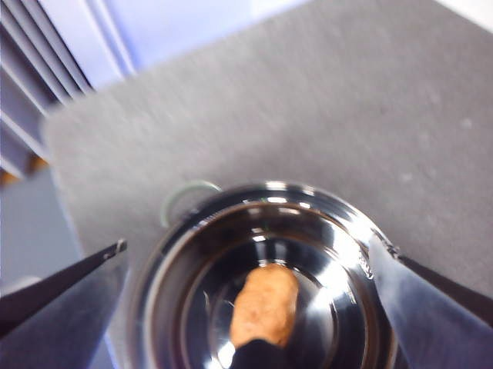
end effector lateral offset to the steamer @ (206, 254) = Left: 4.8 cm
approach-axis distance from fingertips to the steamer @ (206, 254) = 20.1 cm
